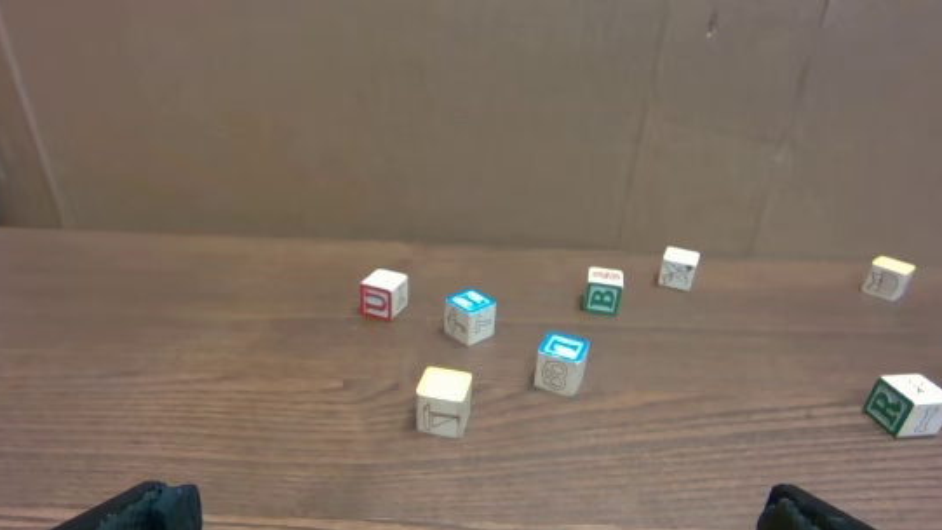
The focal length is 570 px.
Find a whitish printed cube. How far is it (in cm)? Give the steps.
Location: (909, 403)
Edges: (890, 433), (926, 379)
Size in pixels = √((926 − 890)² + (433 − 379)²) = 65 px
Actual size ≈ 4.3 cm
Depth = focal length × actual size ÷ size in pixels = 570 × 4.3 ÷ 65 = 37.7 cm
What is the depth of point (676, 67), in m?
0.537
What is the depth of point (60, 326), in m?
0.448
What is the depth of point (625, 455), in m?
0.347
